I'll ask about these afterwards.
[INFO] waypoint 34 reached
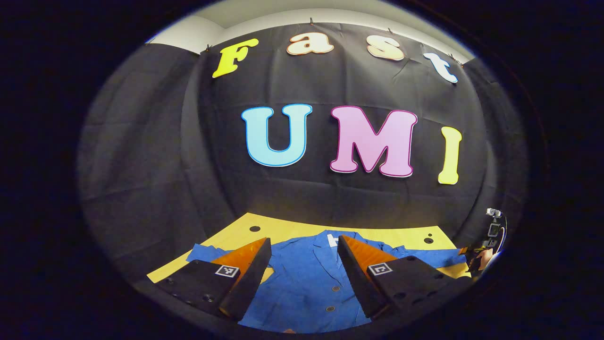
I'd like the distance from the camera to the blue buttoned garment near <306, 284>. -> 0.352m
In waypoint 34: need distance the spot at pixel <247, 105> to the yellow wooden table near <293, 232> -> 0.735m
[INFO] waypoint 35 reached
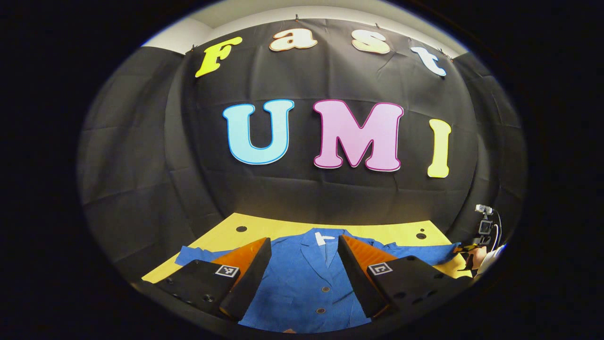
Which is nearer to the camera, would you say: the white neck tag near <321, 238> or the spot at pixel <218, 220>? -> the white neck tag near <321, 238>
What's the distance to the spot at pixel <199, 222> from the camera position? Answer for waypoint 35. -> 0.807m
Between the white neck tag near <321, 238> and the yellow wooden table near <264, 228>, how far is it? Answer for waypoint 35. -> 0.281m
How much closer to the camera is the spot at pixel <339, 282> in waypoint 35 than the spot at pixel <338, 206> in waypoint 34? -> 0.331m
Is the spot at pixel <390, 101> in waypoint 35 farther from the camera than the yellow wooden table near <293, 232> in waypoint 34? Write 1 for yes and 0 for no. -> 0
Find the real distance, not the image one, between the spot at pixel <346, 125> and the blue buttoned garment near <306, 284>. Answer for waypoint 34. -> 0.655m
